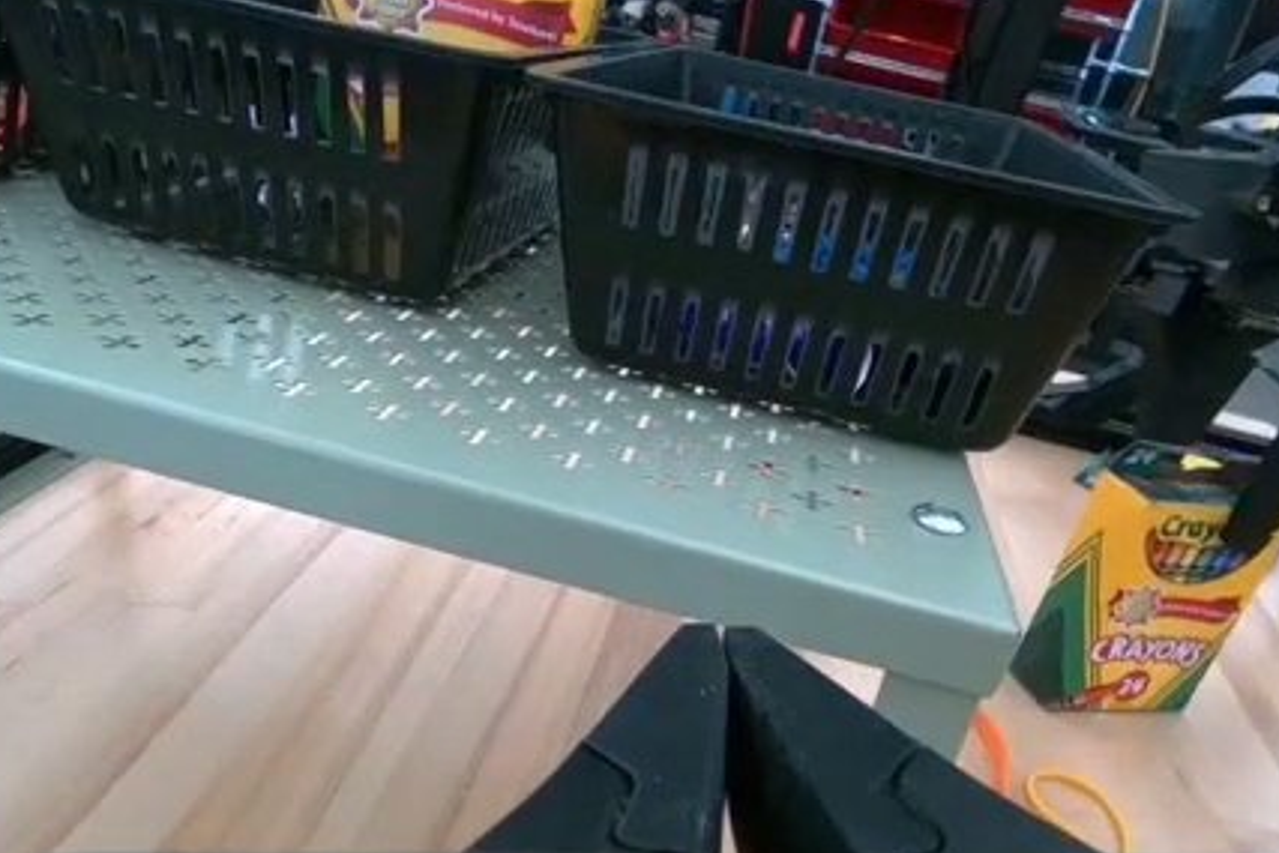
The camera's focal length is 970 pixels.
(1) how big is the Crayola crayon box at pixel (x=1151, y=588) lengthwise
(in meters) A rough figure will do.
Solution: Estimated 0.11 m.
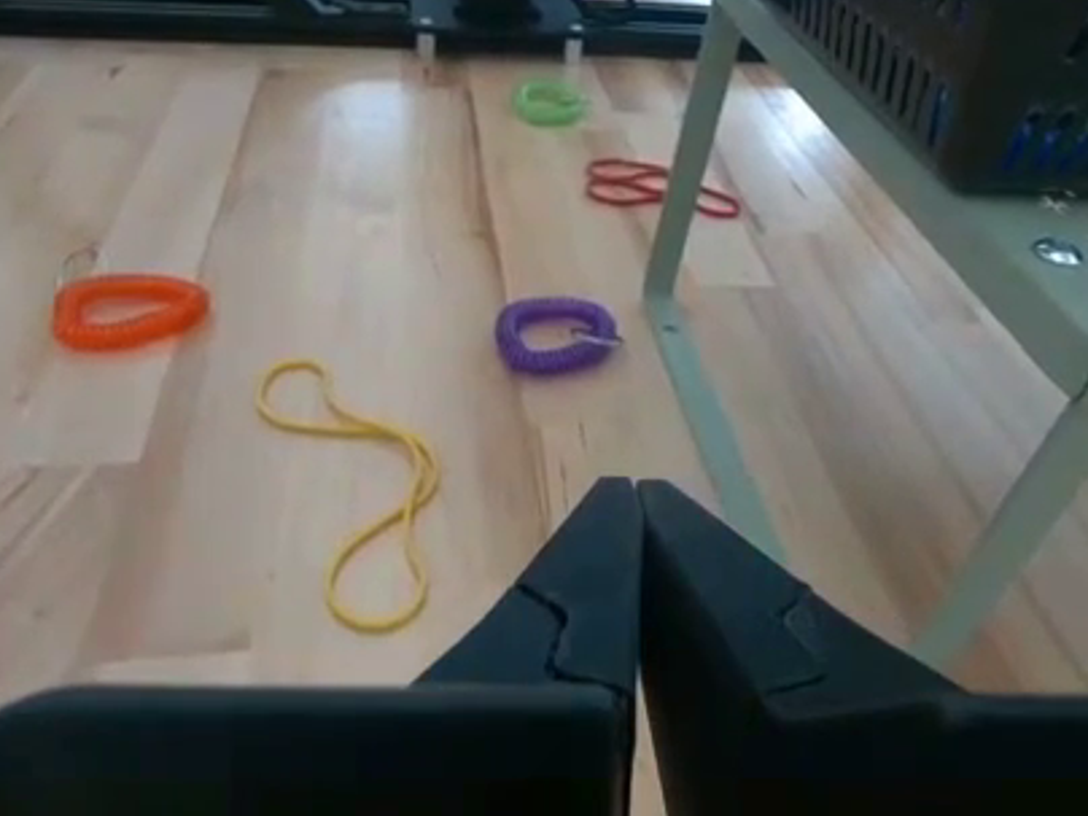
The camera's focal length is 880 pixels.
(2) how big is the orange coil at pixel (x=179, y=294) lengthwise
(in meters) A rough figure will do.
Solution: Estimated 0.06 m.
